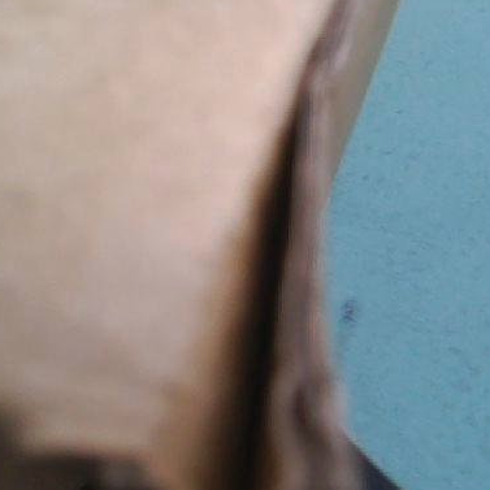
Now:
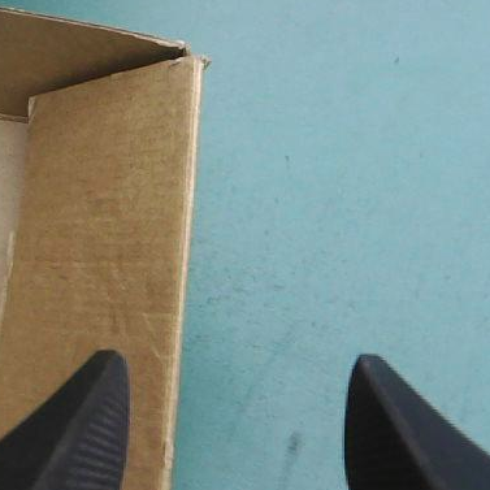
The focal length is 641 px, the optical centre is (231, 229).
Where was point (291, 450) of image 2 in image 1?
[346, 319]
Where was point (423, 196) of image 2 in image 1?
out of view
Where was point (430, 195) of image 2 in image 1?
out of view
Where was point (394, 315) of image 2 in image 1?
[477, 168]
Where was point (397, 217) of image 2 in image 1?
[467, 67]
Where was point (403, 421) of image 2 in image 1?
on the gripper
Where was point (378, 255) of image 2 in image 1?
[449, 104]
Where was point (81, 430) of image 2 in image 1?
on the gripper
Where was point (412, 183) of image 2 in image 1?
[483, 34]
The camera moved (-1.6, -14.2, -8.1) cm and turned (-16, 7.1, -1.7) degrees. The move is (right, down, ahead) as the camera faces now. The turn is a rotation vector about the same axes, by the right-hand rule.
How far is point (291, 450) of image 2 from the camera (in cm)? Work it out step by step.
In image 1: (346, 319)
Lens distortion: small
Without the rotation = (346, 319) rotated by (16, -7.1, 1.7) degrees = (265, 141)
Shift in y = 141 - 450 = -309 px
Pixels from centre = 141 - 229 = -88 px
Depth = (focal length * move down - pixels from centre * move ahead) / shift = (641 * (-14.2) - (-88) * (-8.1)) / (-309) = (-9102.2 - 712.8) / (-309) = -9815 / (-309) = 31.8 cm
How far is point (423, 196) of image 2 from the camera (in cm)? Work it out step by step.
In image 1: out of view, so can't triangulate
Depth by eye ≈ 35.6 cm
